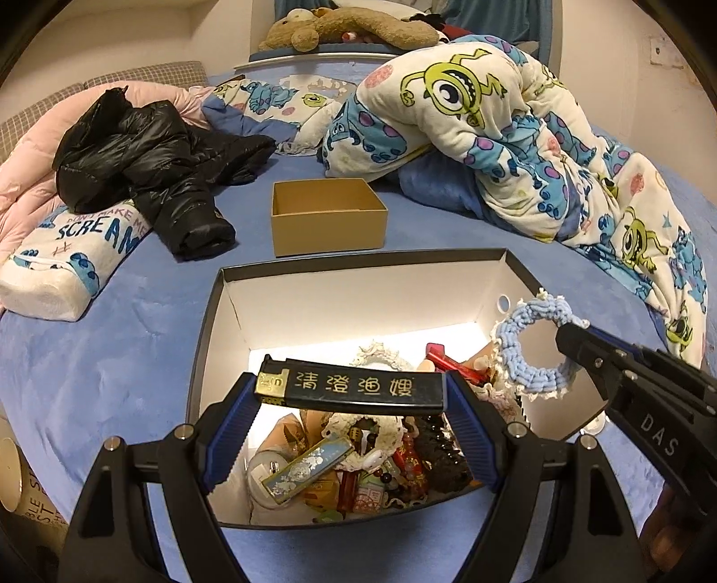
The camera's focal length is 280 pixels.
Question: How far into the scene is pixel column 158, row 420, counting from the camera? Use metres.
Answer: about 0.225 metres

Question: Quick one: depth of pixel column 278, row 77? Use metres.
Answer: about 0.979 metres

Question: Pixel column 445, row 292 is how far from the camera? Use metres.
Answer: about 0.300 metres

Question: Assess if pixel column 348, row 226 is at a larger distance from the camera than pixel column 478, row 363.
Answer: yep

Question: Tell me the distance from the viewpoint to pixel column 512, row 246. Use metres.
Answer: about 0.528 metres

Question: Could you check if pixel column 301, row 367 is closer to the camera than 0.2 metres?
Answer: yep

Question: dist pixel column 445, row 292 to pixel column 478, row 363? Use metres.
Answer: about 0.090 metres

